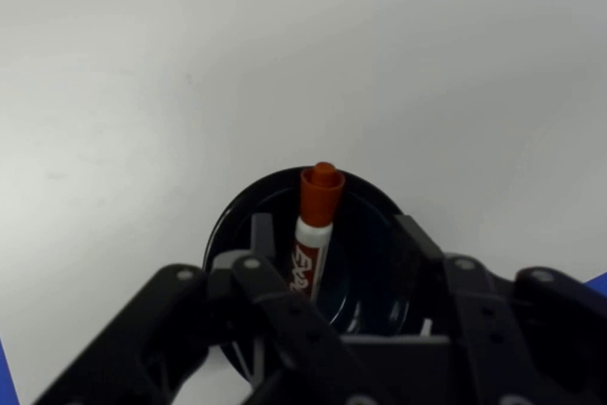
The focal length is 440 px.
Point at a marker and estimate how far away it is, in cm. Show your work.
Location: (321, 178)
Edges: (296, 225), (331, 234)
Span in pixels = √((331 − 296)² + (234 − 225)²) = 36 px
Real span ≈ 1.6 cm
Distance = focal length × real span / span in pixels = 440 × 1.6 / 36 = 19.6 cm
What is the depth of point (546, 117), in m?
0.326
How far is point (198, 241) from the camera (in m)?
0.285
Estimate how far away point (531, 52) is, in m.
0.335
